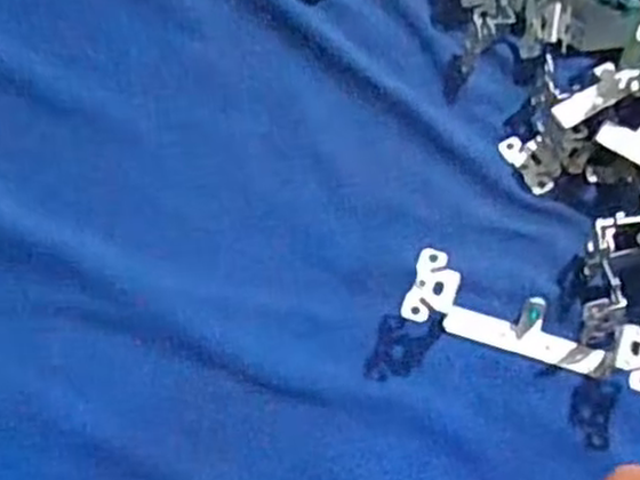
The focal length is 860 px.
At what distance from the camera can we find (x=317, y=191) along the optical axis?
415mm

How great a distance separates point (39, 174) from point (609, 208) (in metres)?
0.276

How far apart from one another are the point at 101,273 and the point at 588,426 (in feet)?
0.751

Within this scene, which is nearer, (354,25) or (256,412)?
(256,412)

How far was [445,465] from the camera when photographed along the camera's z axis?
0.348 meters

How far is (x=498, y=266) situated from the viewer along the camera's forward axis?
0.390m

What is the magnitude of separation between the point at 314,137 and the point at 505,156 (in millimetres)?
94

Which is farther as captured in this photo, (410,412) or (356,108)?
(356,108)

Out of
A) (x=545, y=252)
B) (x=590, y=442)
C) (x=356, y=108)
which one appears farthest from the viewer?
(x=356, y=108)

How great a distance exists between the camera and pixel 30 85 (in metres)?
0.456

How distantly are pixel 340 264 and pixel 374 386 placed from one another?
0.061 metres

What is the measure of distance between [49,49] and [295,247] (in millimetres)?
177

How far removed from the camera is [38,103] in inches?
17.76

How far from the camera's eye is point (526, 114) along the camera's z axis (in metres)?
0.427

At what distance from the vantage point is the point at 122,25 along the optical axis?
0.467 metres

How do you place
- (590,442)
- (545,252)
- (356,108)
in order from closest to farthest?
(590,442), (545,252), (356,108)

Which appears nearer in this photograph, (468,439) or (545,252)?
(468,439)

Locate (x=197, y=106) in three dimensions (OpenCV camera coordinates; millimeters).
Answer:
(-61, -67, 443)

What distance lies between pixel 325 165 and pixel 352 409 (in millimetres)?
123

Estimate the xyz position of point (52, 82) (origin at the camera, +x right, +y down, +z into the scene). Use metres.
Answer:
(-0.137, -0.080, 0.456)

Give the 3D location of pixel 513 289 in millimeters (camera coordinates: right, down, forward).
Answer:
(88, 23, 384)

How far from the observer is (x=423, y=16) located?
1.494 feet

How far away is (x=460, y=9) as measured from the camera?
0.455 metres
